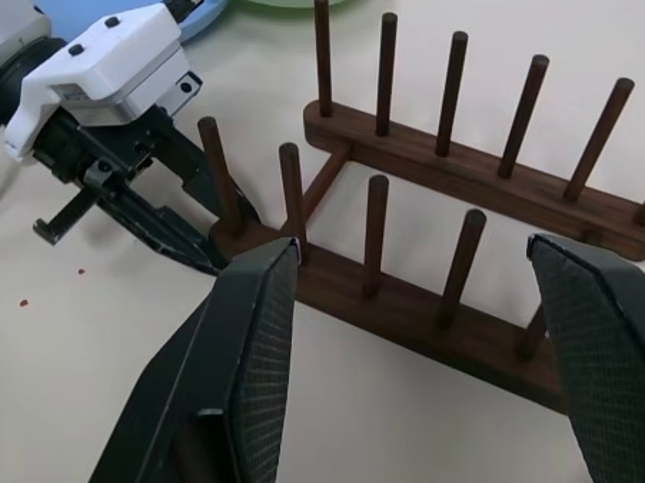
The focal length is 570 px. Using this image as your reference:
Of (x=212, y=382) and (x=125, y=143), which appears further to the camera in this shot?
(x=125, y=143)

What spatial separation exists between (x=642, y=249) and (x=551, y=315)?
22.4 centimetres

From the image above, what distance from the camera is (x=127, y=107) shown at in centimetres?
21.9

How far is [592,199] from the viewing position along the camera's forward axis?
29.6 centimetres

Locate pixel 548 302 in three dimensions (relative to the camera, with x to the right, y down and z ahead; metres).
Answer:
(0.040, 0.011, 0.099)

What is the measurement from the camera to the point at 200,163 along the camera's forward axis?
27.3 cm

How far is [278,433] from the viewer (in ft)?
0.27

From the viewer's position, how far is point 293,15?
40.8cm

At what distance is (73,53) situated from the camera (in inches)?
8.47

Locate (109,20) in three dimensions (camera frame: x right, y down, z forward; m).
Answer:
(-0.083, -0.086, 0.219)

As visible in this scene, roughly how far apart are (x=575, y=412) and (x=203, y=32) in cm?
37.4

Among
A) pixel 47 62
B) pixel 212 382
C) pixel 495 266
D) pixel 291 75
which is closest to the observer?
pixel 212 382

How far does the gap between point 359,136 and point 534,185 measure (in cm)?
10.0

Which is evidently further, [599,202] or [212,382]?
[599,202]

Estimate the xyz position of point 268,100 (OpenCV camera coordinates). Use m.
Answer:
(-0.034, -0.089, 0.354)

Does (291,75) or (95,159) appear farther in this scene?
(291,75)

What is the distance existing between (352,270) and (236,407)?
0.21 m

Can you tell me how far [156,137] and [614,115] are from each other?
0.705 ft

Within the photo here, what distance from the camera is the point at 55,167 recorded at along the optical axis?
249 mm

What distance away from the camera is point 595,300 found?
0.253 ft

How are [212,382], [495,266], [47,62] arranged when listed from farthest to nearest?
1. [495,266]
2. [47,62]
3. [212,382]

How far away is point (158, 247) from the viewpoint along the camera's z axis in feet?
0.88

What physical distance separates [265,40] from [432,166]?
16.1 centimetres
